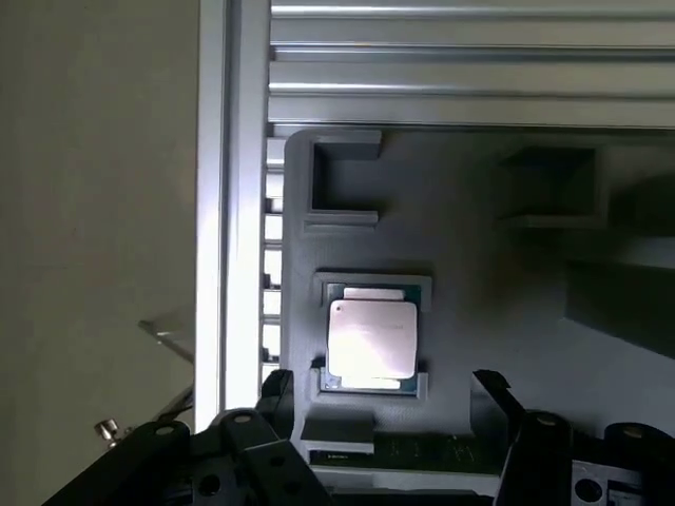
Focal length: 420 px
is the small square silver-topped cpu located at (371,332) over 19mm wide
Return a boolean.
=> true
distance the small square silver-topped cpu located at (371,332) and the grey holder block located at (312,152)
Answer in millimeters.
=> 86mm
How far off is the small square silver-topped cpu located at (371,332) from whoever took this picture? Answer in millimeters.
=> 195mm
